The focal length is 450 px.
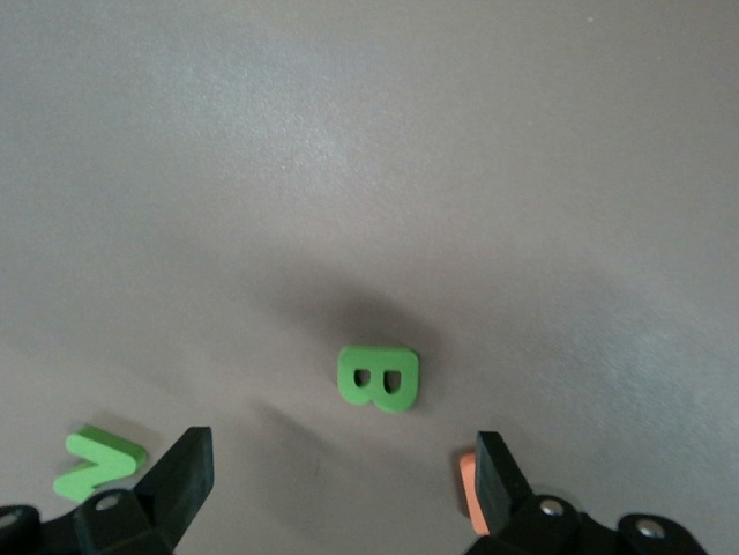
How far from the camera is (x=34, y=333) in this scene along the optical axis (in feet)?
0.621

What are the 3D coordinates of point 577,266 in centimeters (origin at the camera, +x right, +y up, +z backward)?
(7.9, 0.6, -17.2)

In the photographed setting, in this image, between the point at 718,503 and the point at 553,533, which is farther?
the point at 718,503

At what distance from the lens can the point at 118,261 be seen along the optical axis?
18.3 cm

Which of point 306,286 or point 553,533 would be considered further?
point 306,286

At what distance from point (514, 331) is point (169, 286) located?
0.462ft

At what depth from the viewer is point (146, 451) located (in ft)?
0.633

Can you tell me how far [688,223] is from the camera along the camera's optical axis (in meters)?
0.168

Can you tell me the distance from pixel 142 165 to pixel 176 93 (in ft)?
0.104

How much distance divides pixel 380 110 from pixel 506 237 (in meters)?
0.068

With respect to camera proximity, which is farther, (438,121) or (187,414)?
(187,414)

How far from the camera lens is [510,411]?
0.594 ft

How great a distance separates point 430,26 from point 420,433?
0.158 meters

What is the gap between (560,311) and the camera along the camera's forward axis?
17.5 cm

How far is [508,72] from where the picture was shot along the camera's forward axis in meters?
0.165

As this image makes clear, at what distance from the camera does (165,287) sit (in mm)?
183

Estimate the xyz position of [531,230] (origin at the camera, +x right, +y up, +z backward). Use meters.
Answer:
(0.061, 0.020, -0.172)
